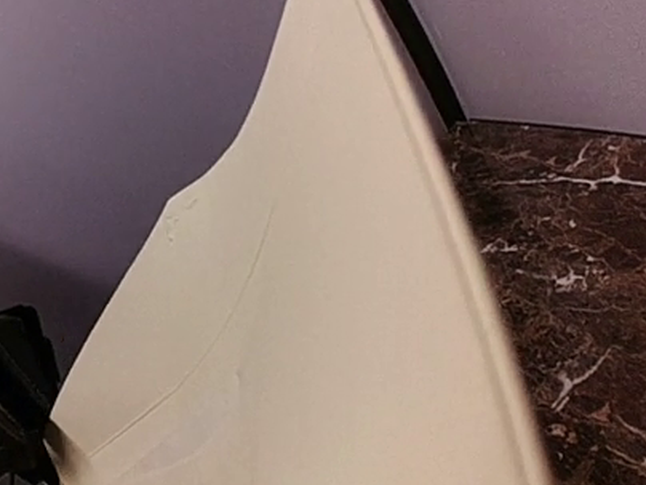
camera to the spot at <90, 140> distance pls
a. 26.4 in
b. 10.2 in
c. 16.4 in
a
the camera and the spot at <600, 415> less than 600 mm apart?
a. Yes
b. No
a
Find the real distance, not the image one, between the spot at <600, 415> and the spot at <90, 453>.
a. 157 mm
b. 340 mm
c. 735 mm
b
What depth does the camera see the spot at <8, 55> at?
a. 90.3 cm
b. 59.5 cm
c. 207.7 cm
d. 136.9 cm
b
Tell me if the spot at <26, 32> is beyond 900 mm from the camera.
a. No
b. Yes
a
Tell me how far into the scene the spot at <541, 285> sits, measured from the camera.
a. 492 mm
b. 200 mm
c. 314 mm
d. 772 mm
a
